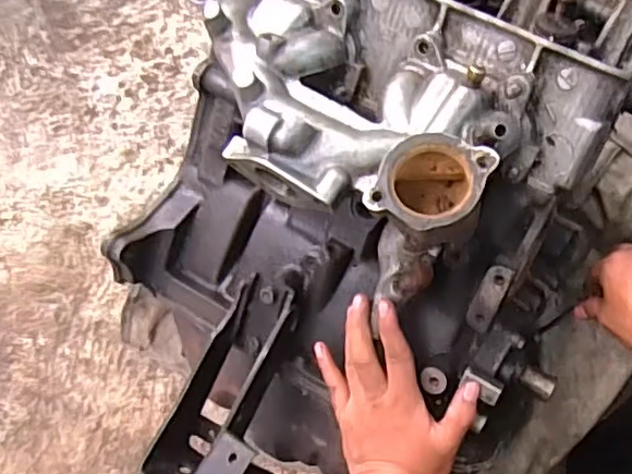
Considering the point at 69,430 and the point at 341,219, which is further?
the point at 69,430

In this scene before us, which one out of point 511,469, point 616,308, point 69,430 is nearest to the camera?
point 616,308

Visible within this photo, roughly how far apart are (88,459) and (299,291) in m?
1.029

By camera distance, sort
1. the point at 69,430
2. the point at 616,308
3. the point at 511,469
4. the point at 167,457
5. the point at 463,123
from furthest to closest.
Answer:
the point at 69,430, the point at 511,469, the point at 167,457, the point at 616,308, the point at 463,123

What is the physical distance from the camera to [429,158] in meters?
0.436

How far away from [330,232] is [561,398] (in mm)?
297

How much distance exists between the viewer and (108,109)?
1.465 m

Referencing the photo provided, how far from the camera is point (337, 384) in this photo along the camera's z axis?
53.8 centimetres

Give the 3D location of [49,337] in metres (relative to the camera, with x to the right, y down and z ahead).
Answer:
(-0.546, 0.212, 1.452)

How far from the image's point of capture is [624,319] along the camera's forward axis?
49.3 cm

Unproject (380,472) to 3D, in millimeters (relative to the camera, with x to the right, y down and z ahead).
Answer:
(50, 180, 500)

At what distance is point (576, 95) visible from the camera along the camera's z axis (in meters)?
0.441

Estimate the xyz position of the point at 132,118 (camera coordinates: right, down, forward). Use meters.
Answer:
(-0.370, -0.240, 1.450)

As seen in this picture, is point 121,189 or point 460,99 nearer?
point 460,99

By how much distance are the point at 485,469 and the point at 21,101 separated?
126.2cm

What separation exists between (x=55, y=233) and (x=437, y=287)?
44.71 inches

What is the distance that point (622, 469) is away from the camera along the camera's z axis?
3.227 ft

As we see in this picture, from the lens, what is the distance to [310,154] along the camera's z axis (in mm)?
442

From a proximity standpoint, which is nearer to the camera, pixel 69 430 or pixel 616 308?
pixel 616 308

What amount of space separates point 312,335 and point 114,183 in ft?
3.273

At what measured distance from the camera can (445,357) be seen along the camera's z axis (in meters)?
0.520

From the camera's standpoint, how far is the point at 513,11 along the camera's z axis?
0.480 meters

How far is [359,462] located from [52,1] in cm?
131.9
